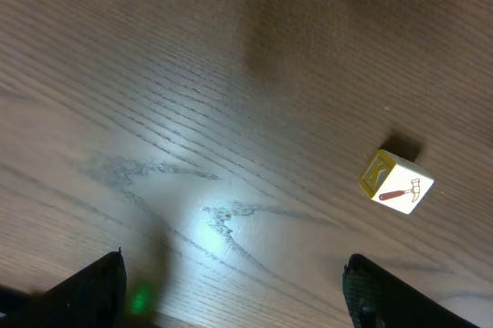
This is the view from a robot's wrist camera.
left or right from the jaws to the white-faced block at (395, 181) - right
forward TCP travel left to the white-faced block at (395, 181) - 10.1 cm
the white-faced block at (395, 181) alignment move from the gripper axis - 10.7 cm right, 2.4 cm down
